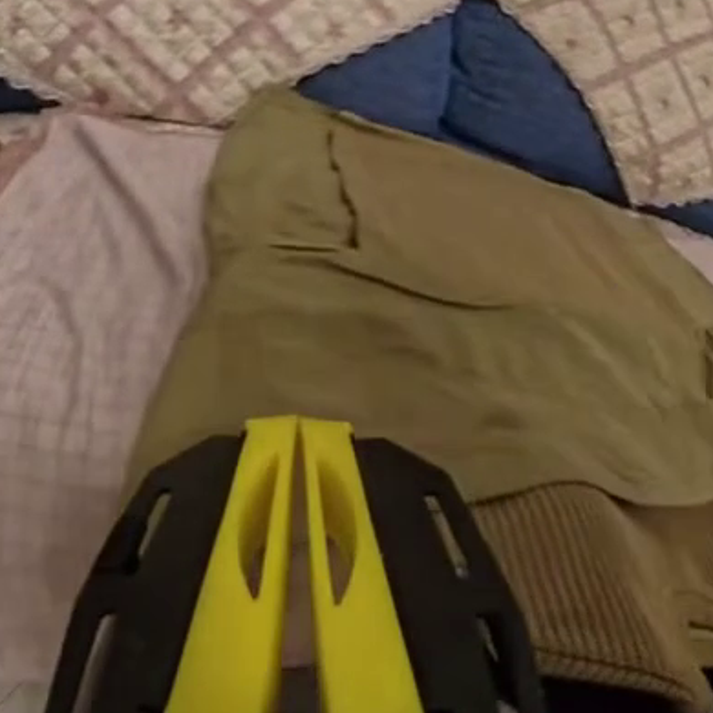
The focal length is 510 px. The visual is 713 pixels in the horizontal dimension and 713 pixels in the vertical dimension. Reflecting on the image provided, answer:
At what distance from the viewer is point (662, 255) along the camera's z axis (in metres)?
1.69

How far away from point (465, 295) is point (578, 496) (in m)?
0.59

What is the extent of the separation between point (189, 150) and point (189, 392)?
0.94 metres

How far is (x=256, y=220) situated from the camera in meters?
1.05

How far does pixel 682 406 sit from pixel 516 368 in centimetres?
42.9

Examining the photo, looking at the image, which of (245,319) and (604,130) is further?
(604,130)

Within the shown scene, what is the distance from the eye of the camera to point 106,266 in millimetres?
869

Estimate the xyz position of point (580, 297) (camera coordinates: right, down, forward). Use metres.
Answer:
(0.558, -0.156, 1.228)

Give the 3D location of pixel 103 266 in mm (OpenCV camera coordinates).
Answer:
(-458, -176, 867)

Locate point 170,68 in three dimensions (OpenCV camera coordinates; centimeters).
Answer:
(-53.5, -89.0, 137.7)

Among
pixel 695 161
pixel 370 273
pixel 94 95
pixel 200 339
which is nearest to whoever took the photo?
pixel 200 339

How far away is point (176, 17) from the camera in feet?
4.31

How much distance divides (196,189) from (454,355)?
72.1 centimetres

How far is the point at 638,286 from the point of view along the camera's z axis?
141.0 centimetres

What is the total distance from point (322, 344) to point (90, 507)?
41.2 centimetres

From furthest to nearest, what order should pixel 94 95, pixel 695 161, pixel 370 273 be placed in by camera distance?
pixel 695 161 > pixel 94 95 > pixel 370 273

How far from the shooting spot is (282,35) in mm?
1416

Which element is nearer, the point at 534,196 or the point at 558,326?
the point at 558,326

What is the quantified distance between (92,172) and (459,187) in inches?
41.10

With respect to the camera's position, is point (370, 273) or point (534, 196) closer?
point (370, 273)

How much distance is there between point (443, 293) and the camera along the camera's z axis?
3.419 feet

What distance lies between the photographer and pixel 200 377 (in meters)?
0.67

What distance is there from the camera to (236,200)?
3.575ft
